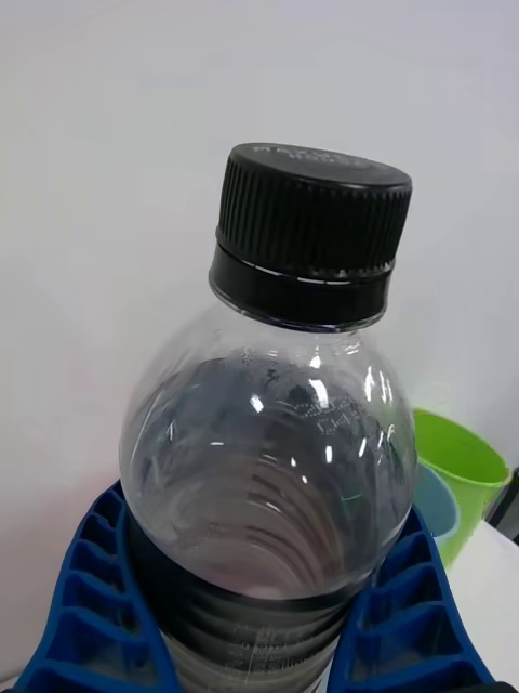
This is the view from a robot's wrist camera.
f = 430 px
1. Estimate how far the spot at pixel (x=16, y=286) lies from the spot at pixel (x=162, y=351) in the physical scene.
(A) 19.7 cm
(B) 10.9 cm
B
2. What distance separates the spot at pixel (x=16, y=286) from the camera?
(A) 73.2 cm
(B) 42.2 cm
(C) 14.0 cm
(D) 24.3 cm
D
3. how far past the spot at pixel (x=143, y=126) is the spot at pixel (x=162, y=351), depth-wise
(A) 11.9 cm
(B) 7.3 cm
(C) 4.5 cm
B
